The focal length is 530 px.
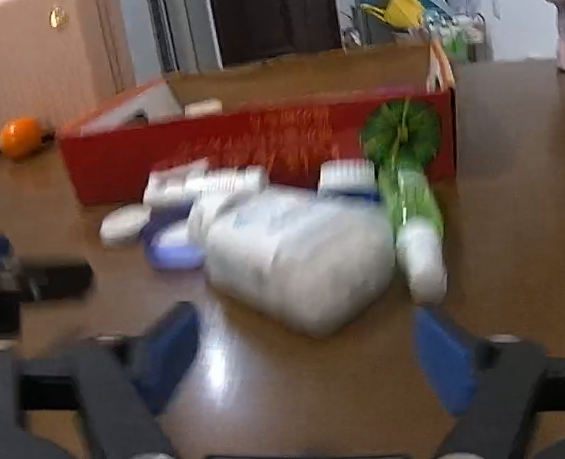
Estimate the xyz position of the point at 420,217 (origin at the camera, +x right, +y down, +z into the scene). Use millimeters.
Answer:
(72, -6, 271)

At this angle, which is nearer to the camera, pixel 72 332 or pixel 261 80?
pixel 72 332

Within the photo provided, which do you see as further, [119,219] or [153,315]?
[119,219]

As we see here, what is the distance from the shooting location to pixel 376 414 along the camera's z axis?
0.191 metres

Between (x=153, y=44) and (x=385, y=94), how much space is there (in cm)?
353.1

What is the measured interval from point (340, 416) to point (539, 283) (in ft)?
0.403

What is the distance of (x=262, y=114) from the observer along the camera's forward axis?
371 mm

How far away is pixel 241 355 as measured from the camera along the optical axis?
23.9 cm

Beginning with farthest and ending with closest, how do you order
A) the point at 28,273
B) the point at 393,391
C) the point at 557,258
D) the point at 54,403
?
the point at 557,258 → the point at 393,391 → the point at 28,273 → the point at 54,403

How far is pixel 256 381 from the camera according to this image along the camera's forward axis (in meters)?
0.222

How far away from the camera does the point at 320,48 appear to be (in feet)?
15.588

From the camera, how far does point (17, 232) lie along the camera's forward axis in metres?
0.429

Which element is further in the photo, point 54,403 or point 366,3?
point 366,3

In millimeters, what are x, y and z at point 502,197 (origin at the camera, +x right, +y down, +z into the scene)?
(146, -20, 331)

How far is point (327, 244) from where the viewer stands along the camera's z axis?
9.38 inches

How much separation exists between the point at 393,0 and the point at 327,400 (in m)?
2.804

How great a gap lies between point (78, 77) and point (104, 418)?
71.6 centimetres

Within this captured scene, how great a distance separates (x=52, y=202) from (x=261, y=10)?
4.619 m

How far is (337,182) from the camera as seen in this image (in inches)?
13.45

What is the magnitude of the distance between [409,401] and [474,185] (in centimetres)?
20.5

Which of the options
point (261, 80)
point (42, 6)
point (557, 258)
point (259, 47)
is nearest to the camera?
point (557, 258)

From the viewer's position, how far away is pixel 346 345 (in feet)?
0.763

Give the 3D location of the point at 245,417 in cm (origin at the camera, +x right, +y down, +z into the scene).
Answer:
(-1.5, 7.6, 20.3)
